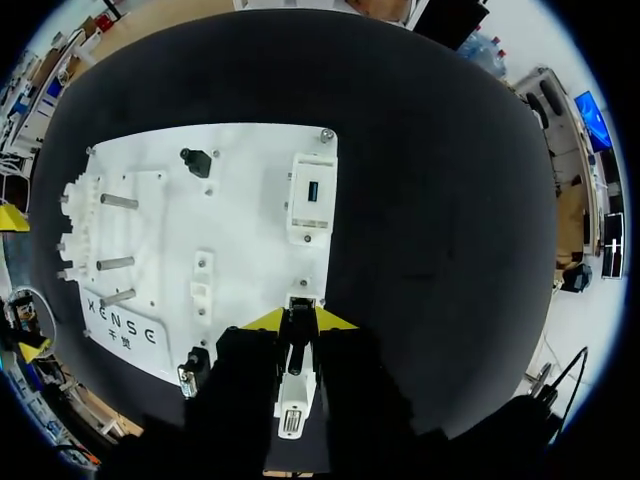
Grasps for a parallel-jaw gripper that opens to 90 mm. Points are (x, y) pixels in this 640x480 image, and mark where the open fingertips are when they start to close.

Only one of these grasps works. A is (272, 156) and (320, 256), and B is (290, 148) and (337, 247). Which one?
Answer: B

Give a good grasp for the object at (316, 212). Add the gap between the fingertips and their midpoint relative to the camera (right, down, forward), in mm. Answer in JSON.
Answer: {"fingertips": [[275, 192], [347, 200]], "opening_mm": 51, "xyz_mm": [2, -26, 146]}

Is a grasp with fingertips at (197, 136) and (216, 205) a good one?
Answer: Yes

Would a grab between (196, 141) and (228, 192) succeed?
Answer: Yes

